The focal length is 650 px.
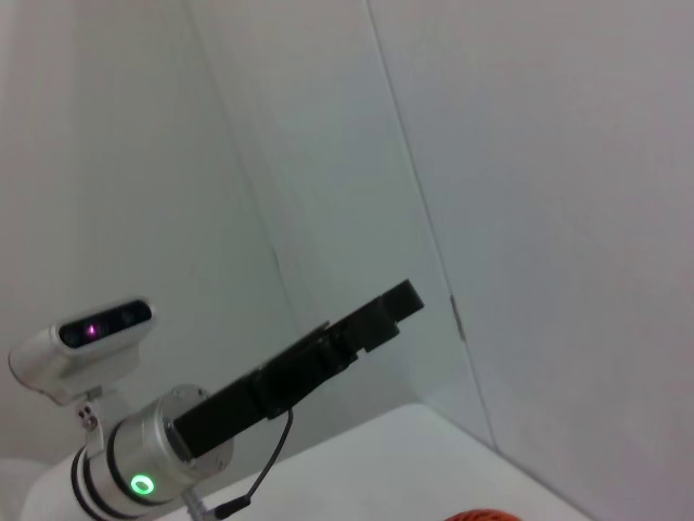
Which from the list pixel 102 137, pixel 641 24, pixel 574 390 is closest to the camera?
pixel 641 24

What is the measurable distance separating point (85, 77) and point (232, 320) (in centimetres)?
42.3

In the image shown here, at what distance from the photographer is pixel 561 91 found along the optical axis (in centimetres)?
38.7

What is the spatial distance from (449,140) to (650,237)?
19.1 centimetres

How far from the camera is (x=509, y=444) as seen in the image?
1.968ft

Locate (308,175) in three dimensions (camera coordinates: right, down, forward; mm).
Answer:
(-57, -108, 818)

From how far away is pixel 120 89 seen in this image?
0.963 meters

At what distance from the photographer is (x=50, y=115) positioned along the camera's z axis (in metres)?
0.931

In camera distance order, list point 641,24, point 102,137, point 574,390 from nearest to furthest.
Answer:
1. point 641,24
2. point 574,390
3. point 102,137

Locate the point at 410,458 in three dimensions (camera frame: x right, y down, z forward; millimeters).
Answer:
(57, 200, 671)

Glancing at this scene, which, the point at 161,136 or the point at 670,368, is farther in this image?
the point at 161,136

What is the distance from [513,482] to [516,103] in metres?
0.336

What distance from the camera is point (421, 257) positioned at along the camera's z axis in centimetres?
62.7

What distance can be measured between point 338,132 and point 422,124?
0.173m

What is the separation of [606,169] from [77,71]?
806mm

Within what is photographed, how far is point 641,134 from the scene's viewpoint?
345 mm

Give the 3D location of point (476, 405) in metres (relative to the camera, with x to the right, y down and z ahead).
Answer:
(0.117, 0.138, 0.633)

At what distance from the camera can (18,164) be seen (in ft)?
3.028

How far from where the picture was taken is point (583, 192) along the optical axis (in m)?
0.398

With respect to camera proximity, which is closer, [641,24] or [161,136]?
[641,24]

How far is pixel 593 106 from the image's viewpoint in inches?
14.51

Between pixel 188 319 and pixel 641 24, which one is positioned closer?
pixel 641 24

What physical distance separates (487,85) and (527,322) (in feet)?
0.589
